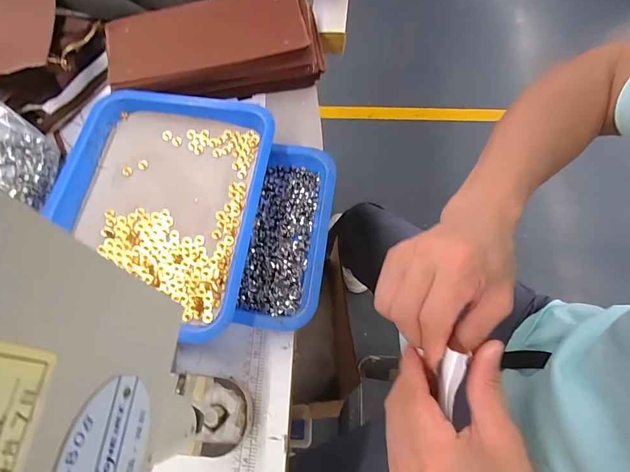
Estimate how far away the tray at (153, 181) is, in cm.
40.1
